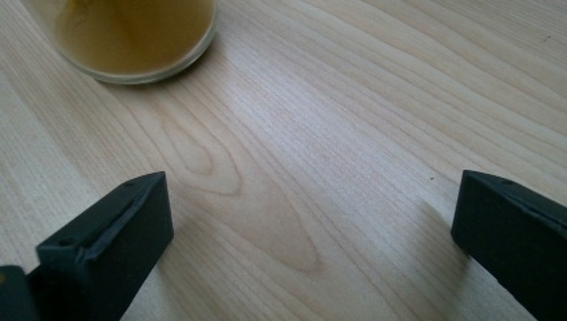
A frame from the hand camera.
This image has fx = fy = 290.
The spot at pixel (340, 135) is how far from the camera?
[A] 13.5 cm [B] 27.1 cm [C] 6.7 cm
A
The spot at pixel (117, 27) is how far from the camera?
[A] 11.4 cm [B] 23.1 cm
A
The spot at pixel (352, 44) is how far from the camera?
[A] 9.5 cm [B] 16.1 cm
B
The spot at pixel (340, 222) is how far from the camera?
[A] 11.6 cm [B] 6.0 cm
A
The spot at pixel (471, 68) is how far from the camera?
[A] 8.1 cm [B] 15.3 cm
B
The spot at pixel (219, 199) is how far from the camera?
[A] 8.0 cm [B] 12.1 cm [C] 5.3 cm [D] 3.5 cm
B
